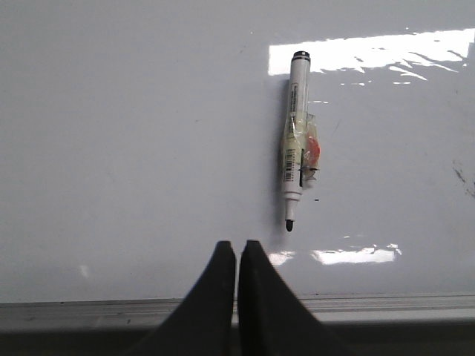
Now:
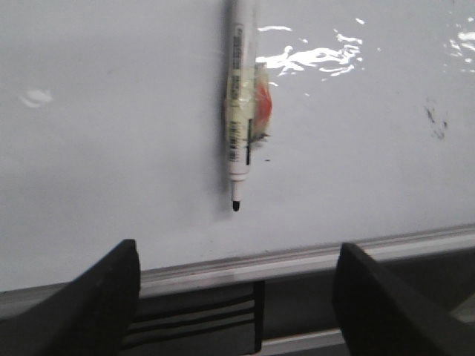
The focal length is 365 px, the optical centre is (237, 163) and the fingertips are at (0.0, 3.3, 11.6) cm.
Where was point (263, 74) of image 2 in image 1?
[313, 125]
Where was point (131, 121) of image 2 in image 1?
[206, 155]
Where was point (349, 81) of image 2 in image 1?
[383, 142]
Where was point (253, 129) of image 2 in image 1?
[305, 160]
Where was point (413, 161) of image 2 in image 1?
[452, 215]
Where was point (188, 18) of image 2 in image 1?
[257, 88]
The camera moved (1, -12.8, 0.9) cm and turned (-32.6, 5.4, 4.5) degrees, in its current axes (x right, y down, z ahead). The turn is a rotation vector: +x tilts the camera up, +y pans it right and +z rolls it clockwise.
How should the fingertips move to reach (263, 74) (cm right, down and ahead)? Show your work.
Match in image 1: (313, 125)
Lens distortion: small
Without the rotation = (313, 125) rotated by (32.6, -5.4, -4.5) degrees = (279, -131)
Parallax in y = -131 − 74 = -205 px
Pixels from centre = -131 − 163 = -294 px
Depth = (focal length × move down − pixels from centre × move ahead) ÷ parallax = (365 × (-12.8) − (-294) × 0.9) ÷ (-205) = (-4672 − (-264.6)) ÷ (-205) = -4407.4 ÷ (-205) = 21.5 cm
Right of the camera = (x − centre x) × depth ÷ focal length = (263 − 237) × 21.5 ÷ 365 = 1.5 cm
Down from the camera = (y − centre y) × depth ÷ focal length = (74 − 163) × 21.5 ÷ 365 = -5.2 cm
From the fingertips = (right, down, depth) − fingertips = (1.5, -5.2, 21.5) − (0.0, 3.3, 11.6) = (1.5, -8.5, 9.9) cm
Is that point where the fingertips would close? no
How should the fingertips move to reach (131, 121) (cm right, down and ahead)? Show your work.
Match in image 1: (206, 155)
Lens distortion: small
Without the rotation = (206, 155) rotated by (32.6, -5.4, -4.5) degrees = (150, -79)
Parallax in y = -79 − 121 = -200 px
Pixels from centre = -79 − 163 = -242 px
Depth = (focal length × move down − pixels from centre × move ahead) ÷ parallax = (365 × (-12.8) − (-242) × 0.9) ÷ (-200) = (-4672 − (-217.8)) ÷ (-200) = -4454.2 ÷ (-200) = 22.3 cm
Right of the camera = (x − centre x) × depth ÷ focal length = (131 − 237) × 22.3 ÷ 365 = -6.5 cm
Down from the camera = (y − centre y) × depth ÷ focal length = (121 − 163) × 22.3 ÷ 365 = -2.6 cm
From the fingertips = (right, down, depth) − fingertips = (-6.5, -2.6, 22.3) − (0.0, 3.3, 11.6) = (-6.5, -5.9, 10.7) cm
Is that point where the fingertips would close? no
